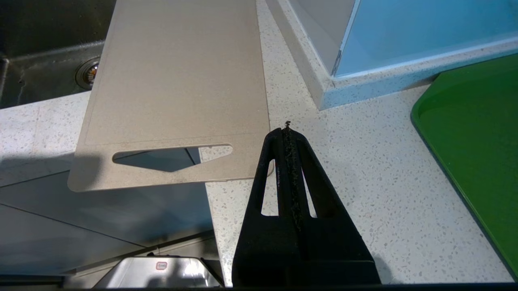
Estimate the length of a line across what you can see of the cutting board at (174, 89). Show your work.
Actual size ≈ 25.9 cm
Edge pixels: (90, 96), (264, 83)
Size in pixels = √((264 - 90)² + (96 - 83)²) = 174 px
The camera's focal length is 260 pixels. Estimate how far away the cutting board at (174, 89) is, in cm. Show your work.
Distance from the camera = focal length · actual size / size in pixels = 260 · 25.9 / 174 = 38.7 cm
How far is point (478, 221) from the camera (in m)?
0.294
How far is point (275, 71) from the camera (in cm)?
39.8
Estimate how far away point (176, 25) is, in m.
0.447
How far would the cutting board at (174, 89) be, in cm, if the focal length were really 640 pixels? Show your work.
Distance from the camera = focal length · actual size / size in pixels = 640 · 25.9 / 174 = 95.3 cm
